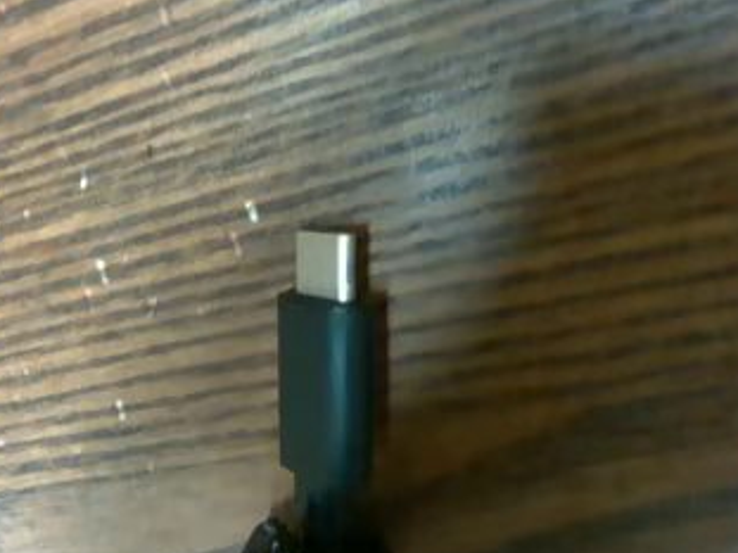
Question: distance camera the spot at x=333, y=392
Report lengths in mm. Digits only.
Answer: 88

Question: Estimate the distance between the camera and the spot at x=84, y=188. Report lengths in mm. Digits only.
Answer: 93

Question: how about the spot at x=200, y=10, is it farther than 40 mm from the camera
Return a boolean.
Answer: true

